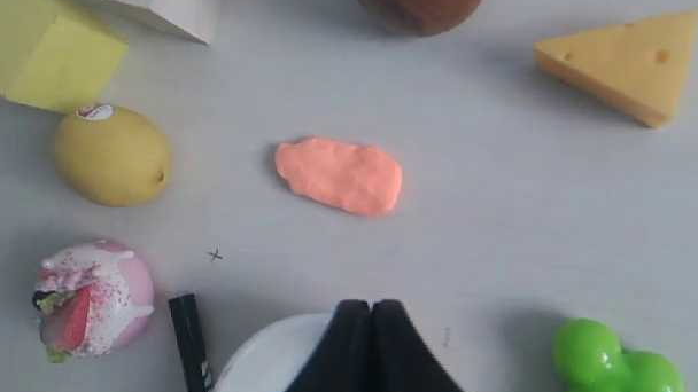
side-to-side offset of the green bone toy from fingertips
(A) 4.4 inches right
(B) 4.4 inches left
A

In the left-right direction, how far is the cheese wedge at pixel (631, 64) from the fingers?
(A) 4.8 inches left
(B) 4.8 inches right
B

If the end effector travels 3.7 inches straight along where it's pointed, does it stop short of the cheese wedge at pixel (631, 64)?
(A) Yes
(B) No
A

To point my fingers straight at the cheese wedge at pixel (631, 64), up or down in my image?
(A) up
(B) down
A

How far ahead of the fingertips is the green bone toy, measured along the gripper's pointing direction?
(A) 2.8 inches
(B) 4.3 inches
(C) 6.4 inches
B

